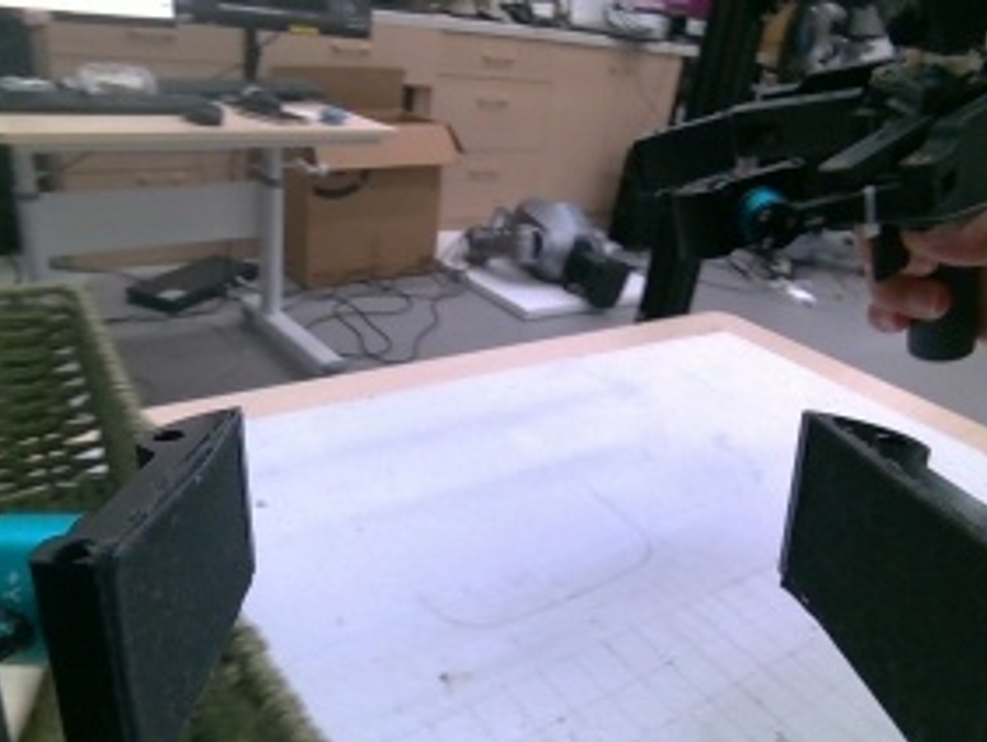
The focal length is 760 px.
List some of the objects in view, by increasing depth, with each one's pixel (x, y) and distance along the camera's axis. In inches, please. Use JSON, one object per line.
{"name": "wooden drawer cabinet", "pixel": [61, 40], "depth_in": 84.2}
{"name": "cardboard box", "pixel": [376, 215], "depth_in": 101.8}
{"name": "wooden drawer cabinet", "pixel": [414, 50], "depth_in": 108.5}
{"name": "wooden drawer cabinet", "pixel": [460, 54], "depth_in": 112.6}
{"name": "wooden drawer cabinet", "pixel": [484, 113], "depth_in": 119.6}
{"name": "wooden drawer cabinet", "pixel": [477, 183], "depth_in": 125.2}
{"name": "wooden drawer cabinet", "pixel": [614, 99], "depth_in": 132.4}

